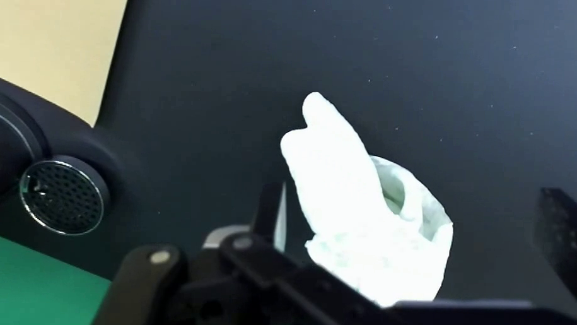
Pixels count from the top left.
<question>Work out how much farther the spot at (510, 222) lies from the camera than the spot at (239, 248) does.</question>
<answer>36 centimeters</answer>
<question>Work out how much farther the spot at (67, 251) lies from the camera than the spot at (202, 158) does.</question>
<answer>9 centimeters</answer>
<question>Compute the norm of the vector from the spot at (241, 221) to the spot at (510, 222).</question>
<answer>29 centimeters</answer>
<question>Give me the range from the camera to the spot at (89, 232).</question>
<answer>53 centimeters</answer>
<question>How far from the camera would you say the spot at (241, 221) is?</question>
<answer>53 centimeters</answer>
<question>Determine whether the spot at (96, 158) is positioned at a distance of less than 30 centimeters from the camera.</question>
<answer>no</answer>
